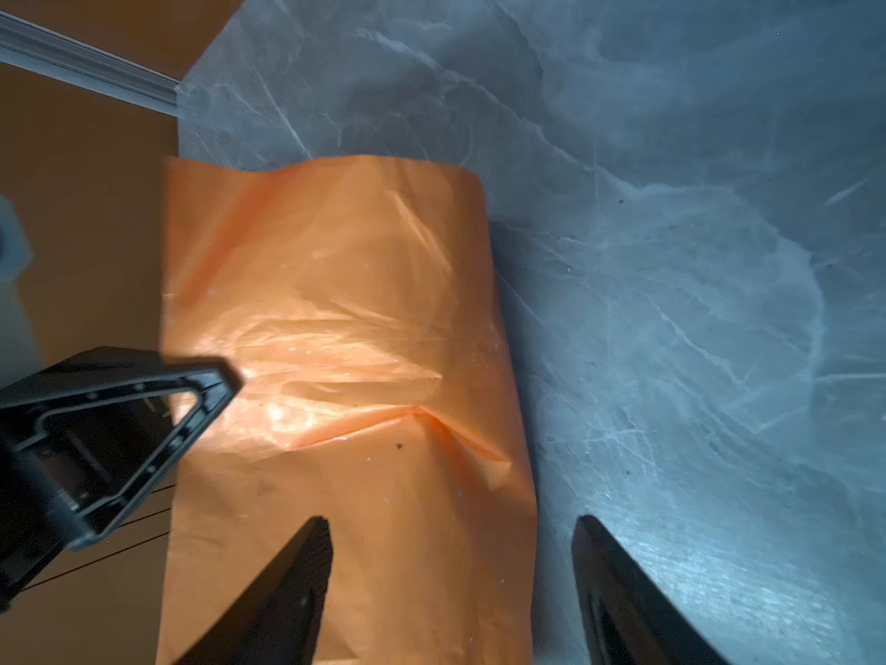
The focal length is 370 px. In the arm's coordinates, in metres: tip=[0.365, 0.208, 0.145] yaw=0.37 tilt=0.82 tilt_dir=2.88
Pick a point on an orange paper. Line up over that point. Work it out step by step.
Orange paper: pixel (329, 269)
Spot straight below the gripper: (606, 422)
Error right in the picture ≈ -0.071 m
Error up in the picture ≈ 0.068 m
Picture right, in the arm's axes = (cos(yaw), sin(yaw)) = (cos(0.37), sin(0.37)) = (0.932, 0.362)
Picture up, in the arm's axes = (-sin(yaw), cos(yaw)) = (-0.362, 0.932)
Move = error right × picture right + error up × picture up = -0.071 × (0.932, 0.362) + 0.068 × (-0.362, 0.932) = (-0.091, 0.038) m
Goal = tip + move = (0.365, 0.208) + (-0.091, 0.038) = (0.274, 0.246) m
Distance to move = √((-0.091)² + 0.038²) = 0.099 m
Lined up before moving (within 0.02 m)? 0.099 ≥ 0.02, so no
